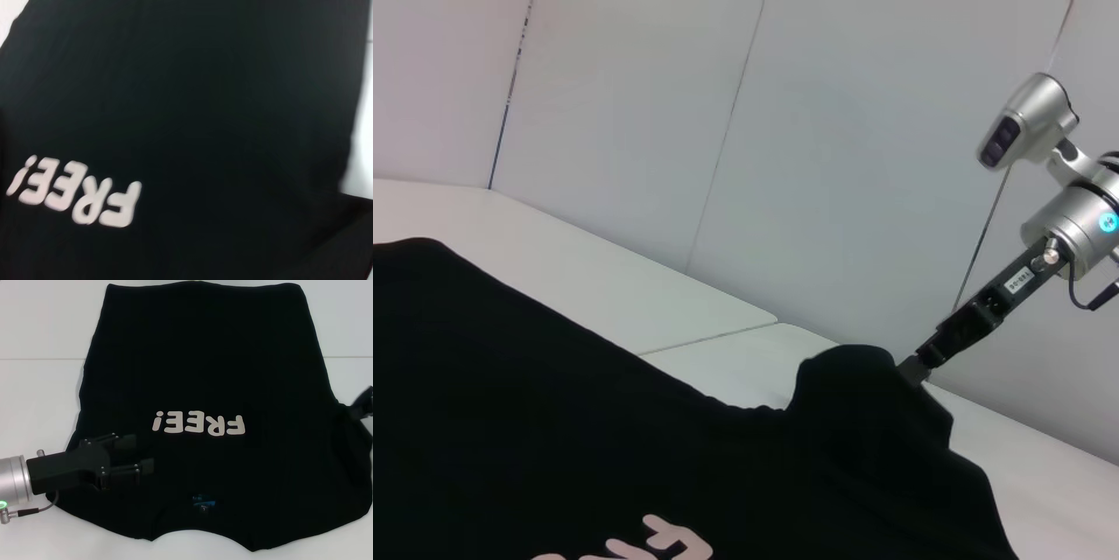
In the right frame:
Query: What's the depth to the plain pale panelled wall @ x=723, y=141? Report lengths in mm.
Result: 942
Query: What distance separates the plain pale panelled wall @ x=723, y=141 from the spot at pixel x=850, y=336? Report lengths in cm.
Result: 30.6
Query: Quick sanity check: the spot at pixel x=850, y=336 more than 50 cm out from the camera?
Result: yes
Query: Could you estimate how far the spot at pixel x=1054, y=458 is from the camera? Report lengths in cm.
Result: 71.0
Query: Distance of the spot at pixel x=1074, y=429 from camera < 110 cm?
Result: yes
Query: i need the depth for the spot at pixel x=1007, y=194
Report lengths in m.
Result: 0.796
